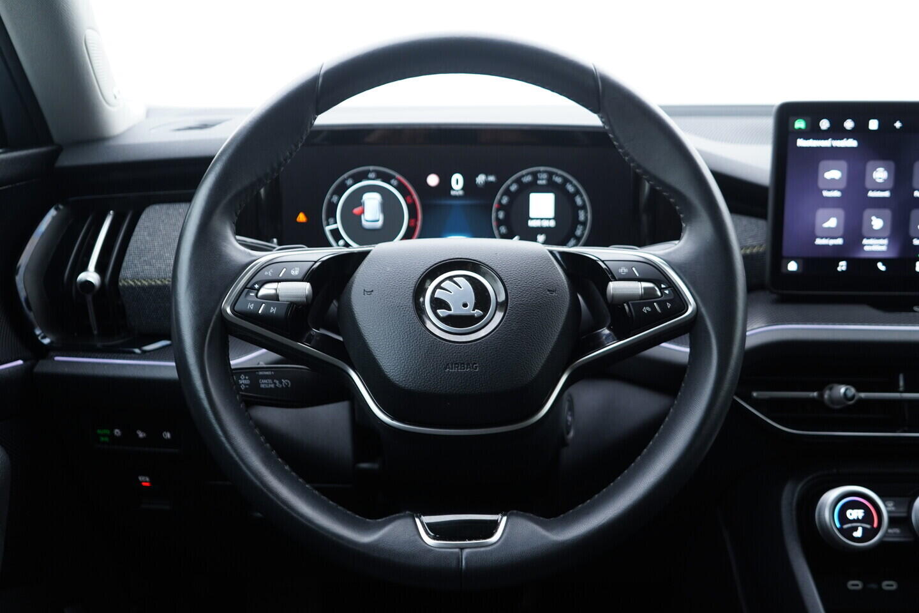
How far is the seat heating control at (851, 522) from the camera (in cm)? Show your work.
Endpoints: (814, 518), (888, 518)
Actual size ≈ 5.4 cm
Size in the image = 888 − 814 = 74 px
Focal length ≈ 920 px
Depth = focal length × actual size ÷ size in the image = 920 × 5.4 ÷ 74 = 67.1 cm
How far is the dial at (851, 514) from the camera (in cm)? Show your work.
Endpoints: (814, 518), (887, 518)
Actual size ≈ 5.4 cm
Size in the image = 887 − 814 = 73 px
Depth = focal length × actual size ÷ size in the image = 920 × 5.4 ÷ 73 = 68.1 cm
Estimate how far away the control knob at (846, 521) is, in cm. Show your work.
Endpoints: (814, 518), (888, 518)
Actual size ≈ 5.5 cm
Size in the image = 888 − 814 = 74 px
Depth = focal length × actual size ÷ size in the image = 920 × 5.5 ÷ 74 = 68.4 cm
